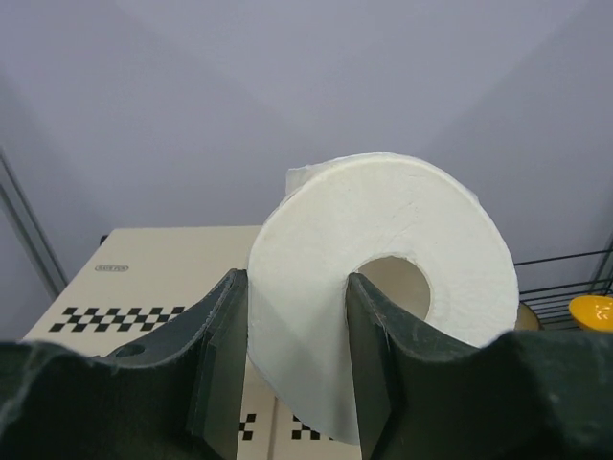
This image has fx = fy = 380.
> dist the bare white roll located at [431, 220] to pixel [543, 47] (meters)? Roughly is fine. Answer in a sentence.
I get 0.65 m.
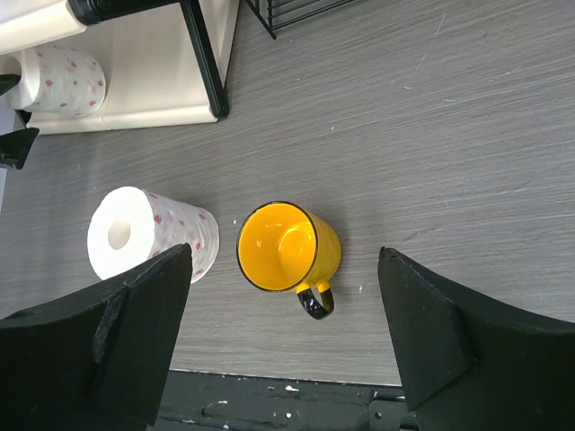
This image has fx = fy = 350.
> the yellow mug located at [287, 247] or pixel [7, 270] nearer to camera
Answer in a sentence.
I'd say the yellow mug located at [287, 247].
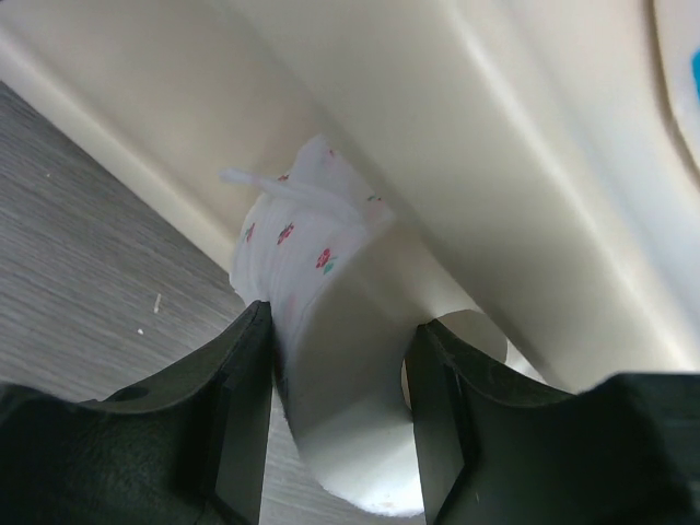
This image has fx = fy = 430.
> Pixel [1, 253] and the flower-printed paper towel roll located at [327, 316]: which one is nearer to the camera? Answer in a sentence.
The flower-printed paper towel roll located at [327, 316] is the nearer one.
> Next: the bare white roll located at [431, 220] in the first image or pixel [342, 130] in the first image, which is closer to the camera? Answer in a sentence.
It's the bare white roll located at [431, 220] in the first image.
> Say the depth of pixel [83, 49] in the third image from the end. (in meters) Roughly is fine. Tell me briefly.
Around 0.54 m.
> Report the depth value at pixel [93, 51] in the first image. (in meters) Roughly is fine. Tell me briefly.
Depth: 0.54 m.
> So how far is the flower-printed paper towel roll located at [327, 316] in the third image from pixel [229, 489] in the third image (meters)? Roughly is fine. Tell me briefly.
Just about 0.04 m.
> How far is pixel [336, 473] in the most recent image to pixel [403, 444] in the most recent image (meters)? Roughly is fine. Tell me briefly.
Straight line: 0.02 m.
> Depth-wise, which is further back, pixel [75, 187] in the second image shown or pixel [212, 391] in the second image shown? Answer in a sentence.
Pixel [75, 187] in the second image shown is further.
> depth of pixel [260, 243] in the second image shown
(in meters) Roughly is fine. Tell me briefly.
About 0.38 m from the camera.
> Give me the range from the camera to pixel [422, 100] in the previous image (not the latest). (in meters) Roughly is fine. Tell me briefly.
Roughly 0.39 m.
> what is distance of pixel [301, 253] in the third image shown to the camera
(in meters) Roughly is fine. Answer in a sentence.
It's about 0.13 m away.
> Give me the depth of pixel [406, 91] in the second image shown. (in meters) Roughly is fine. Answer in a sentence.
The camera is 0.40 m from pixel [406, 91] in the second image shown.
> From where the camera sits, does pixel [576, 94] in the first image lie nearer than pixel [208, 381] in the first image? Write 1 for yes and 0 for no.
0
